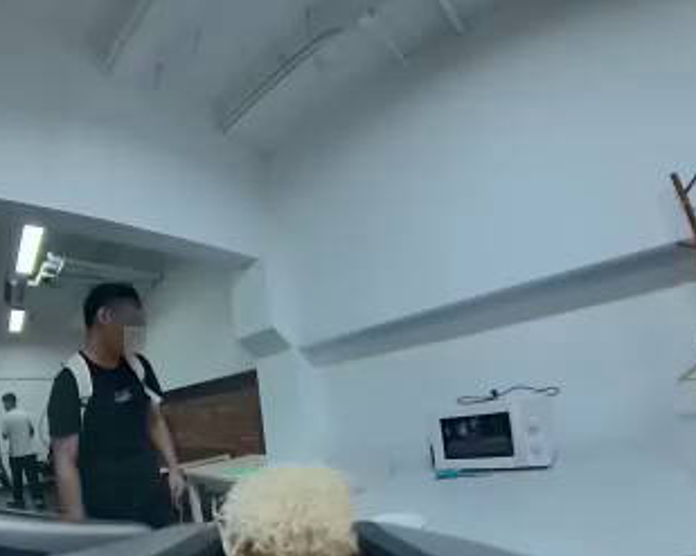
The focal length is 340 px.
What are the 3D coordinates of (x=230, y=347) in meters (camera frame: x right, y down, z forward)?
(-0.977, 0.568, 2.689)

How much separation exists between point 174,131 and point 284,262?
1.16 metres

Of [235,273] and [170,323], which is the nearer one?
[235,273]

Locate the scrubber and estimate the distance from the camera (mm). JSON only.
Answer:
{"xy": [282, 539], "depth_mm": 74}

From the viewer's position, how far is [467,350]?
66.80 inches

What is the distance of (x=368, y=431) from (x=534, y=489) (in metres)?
1.21

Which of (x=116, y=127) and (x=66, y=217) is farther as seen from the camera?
(x=116, y=127)

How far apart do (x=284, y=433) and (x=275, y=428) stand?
0.292 ft

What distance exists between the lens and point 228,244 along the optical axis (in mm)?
2156

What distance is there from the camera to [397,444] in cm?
177.0

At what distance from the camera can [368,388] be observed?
1.97 metres

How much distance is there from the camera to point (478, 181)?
169.9 cm

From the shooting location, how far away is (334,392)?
6.914 feet

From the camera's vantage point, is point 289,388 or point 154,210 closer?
point 154,210

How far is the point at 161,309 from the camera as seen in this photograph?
140.24 inches

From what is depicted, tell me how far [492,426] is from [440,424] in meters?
0.20

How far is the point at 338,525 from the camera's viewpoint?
0.265 ft

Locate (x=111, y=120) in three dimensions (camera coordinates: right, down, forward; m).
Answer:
(-1.335, -1.009, 1.707)
